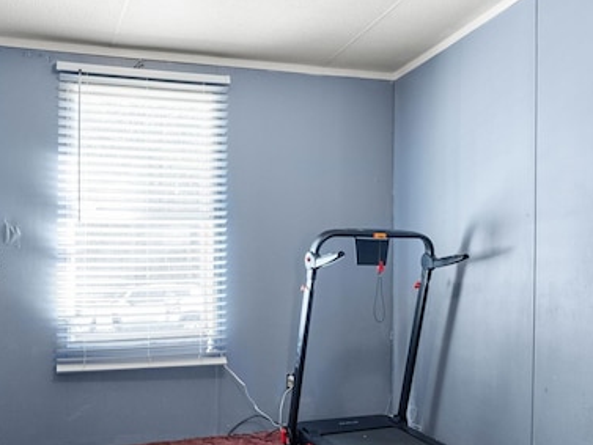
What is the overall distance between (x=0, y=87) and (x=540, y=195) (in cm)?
294

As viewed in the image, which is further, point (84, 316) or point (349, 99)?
point (349, 99)

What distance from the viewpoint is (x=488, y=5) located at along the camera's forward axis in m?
3.13

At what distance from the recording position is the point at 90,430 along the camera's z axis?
11.5ft

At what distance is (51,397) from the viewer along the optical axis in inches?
135

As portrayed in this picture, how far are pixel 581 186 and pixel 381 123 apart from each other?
1758mm

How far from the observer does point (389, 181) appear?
4189mm

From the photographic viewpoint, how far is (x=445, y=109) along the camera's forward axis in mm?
3611

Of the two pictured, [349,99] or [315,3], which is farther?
[349,99]

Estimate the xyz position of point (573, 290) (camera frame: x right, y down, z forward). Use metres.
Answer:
(1.19, 0.29, 2.65)

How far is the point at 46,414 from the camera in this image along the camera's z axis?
3.42 metres

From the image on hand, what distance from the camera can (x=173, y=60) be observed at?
12.3 feet

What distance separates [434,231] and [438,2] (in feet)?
4.35

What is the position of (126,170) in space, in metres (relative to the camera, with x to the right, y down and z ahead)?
(-1.01, -0.31, 3.57)

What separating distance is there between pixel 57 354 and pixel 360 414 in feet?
6.51

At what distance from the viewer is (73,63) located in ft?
11.5

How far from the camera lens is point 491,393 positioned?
3.15m

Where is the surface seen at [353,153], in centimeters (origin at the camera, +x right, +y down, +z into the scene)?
(38, -47, 411)

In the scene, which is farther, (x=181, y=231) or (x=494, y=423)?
(x=181, y=231)

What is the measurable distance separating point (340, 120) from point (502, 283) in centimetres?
160

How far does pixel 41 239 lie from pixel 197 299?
977 millimetres
